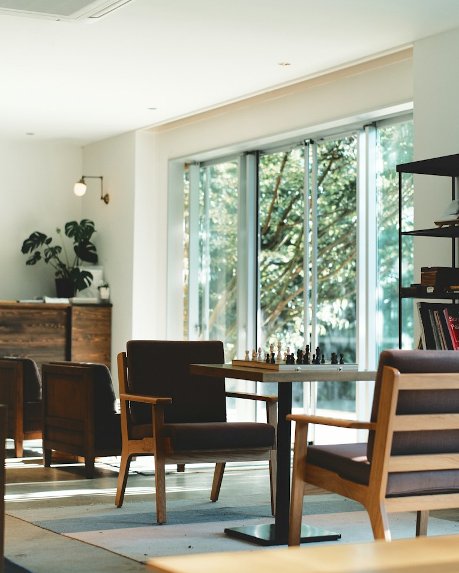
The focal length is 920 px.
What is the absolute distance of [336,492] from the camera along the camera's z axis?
3440mm

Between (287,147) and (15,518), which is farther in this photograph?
(287,147)

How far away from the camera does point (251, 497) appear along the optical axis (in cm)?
548

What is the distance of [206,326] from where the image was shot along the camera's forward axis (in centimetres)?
941

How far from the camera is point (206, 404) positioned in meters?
5.10

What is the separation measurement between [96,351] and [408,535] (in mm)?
6036

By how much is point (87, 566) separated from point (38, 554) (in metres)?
0.30

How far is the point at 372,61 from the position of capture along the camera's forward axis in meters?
7.06

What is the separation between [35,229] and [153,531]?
6.69 meters

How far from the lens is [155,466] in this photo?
14.5 ft

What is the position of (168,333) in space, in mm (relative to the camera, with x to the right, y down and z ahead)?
(-639, 492, 9609)

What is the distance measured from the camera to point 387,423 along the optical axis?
319 cm

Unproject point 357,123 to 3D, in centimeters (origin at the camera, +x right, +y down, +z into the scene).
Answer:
(105, -134, 756)

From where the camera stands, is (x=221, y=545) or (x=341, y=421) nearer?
(x=341, y=421)

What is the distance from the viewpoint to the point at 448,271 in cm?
550

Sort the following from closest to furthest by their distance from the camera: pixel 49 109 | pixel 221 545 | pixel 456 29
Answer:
pixel 221 545
pixel 456 29
pixel 49 109

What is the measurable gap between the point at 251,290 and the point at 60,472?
3.08 meters

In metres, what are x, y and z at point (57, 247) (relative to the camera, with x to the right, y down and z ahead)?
(-1.91, -0.43, 10.27)

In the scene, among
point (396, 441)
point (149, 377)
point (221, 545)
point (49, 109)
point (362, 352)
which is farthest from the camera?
point (49, 109)

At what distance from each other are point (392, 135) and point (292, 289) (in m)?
1.73

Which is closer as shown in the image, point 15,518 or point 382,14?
point 15,518

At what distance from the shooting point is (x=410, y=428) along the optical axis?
326 centimetres

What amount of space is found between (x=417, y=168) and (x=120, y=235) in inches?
189
